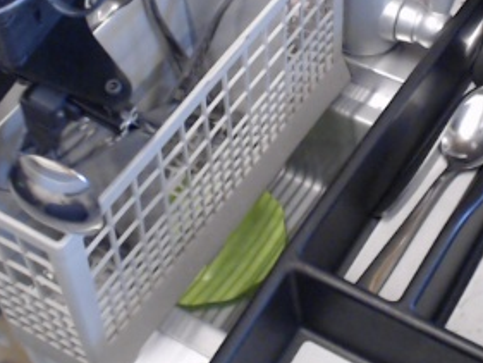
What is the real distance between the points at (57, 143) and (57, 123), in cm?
2.6
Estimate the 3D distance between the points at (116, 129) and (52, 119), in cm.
2.3
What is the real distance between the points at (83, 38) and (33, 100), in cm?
2.9
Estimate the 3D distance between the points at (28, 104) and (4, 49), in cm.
3.3
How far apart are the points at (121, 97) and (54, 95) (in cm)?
2.9
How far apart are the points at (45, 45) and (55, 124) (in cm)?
3.2
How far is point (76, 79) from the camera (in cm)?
36.2
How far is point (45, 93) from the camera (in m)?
0.374
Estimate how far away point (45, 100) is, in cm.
37.3
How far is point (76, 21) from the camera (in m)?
0.372
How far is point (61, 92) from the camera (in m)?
0.373
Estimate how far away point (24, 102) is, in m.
0.375
